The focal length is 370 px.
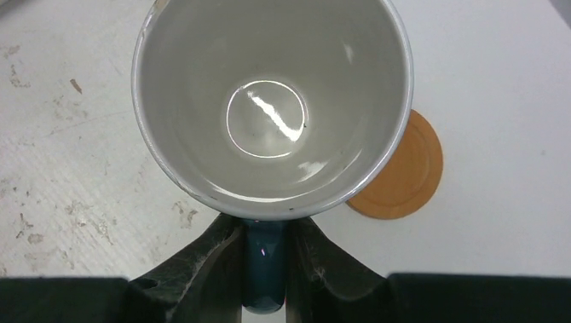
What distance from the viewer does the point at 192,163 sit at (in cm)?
11.8

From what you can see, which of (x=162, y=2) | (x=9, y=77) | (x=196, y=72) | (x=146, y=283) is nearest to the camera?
(x=146, y=283)

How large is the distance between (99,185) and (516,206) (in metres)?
0.325

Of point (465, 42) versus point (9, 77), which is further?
point (465, 42)

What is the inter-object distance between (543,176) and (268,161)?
0.271 meters

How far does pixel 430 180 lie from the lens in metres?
0.293

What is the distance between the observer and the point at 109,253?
0.257 meters

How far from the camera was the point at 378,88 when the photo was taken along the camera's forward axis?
4.89 inches

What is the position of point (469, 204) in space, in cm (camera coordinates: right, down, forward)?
(14.6, 3.5, 29.8)

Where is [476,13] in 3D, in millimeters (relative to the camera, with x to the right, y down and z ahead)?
(158, -123, 313)

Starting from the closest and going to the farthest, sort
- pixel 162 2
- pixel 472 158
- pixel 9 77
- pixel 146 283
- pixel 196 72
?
1. pixel 146 283
2. pixel 162 2
3. pixel 196 72
4. pixel 9 77
5. pixel 472 158

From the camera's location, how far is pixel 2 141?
253 mm

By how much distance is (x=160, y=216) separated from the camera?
0.264 m

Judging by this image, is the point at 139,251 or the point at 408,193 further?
the point at 408,193

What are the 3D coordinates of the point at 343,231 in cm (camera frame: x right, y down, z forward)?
(4.3, 5.3, 28.2)

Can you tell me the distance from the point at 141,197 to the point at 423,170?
0.705 feet

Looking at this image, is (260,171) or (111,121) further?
(111,121)

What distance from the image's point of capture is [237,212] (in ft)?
0.356

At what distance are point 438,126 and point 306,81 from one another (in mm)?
188

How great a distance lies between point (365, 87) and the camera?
130 millimetres

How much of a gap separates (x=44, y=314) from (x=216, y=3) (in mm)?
108

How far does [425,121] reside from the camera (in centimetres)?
29.5

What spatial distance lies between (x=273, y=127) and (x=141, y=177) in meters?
0.150
